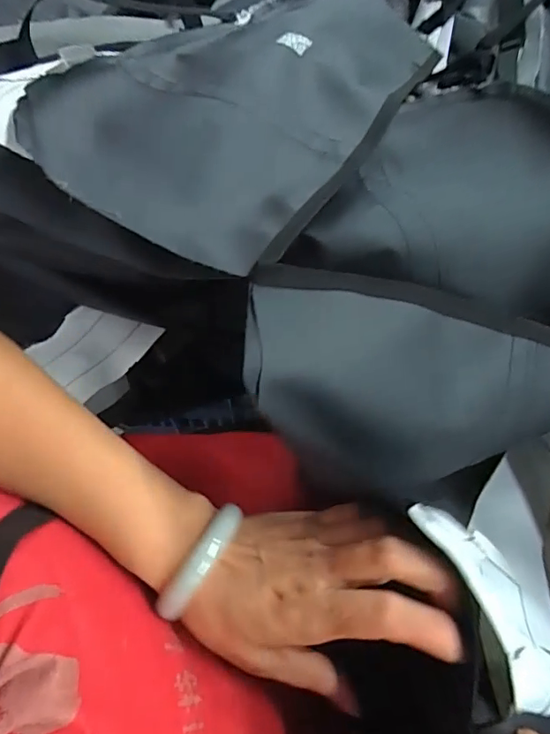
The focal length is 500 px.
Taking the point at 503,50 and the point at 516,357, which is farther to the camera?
the point at 503,50

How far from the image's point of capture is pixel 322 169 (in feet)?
1.197

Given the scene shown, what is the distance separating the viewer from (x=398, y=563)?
22.1cm

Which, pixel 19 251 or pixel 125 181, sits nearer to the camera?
pixel 125 181

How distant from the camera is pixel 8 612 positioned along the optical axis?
0.218 m

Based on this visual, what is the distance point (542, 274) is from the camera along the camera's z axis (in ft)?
1.228

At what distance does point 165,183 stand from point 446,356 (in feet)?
0.695

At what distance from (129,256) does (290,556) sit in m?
0.197

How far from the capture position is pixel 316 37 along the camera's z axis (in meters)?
0.465

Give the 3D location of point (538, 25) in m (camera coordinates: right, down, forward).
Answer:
(0.367, -0.476, 0.710)

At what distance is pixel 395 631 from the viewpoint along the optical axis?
8.35 inches

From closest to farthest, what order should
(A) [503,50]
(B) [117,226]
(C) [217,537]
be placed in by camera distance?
(C) [217,537] → (B) [117,226] → (A) [503,50]

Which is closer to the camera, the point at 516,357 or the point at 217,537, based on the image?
the point at 217,537

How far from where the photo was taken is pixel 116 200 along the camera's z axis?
0.310m

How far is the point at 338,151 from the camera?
38.0cm

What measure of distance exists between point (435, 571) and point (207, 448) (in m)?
0.234

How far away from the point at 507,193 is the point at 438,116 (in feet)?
0.279

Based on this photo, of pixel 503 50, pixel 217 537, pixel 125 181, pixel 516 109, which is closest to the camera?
pixel 217 537

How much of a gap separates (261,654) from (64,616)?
10.0cm

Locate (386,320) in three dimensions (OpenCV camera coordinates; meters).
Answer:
(0.062, -0.026, 0.281)

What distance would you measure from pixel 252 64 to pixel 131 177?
0.178m

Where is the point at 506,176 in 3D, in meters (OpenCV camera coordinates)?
(0.181, -0.150, 0.398)

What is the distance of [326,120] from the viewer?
0.394 m
